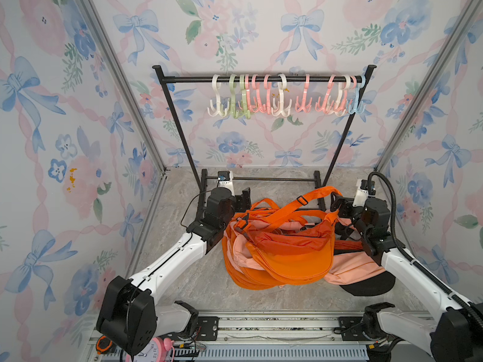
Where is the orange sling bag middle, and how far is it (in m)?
(243, 280), 0.832 m
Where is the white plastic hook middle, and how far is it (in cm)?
(282, 81), 66.5 cm
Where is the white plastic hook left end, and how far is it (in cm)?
(221, 110), 73.5 cm
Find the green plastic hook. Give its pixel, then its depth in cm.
(233, 79), 66.4 cm
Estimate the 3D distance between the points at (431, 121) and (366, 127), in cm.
24.5
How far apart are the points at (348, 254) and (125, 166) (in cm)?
93.7
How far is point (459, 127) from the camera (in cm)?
78.6
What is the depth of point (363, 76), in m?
0.671
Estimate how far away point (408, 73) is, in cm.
88.1
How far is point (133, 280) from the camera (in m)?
0.438
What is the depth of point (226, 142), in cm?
115.4
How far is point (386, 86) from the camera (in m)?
0.928
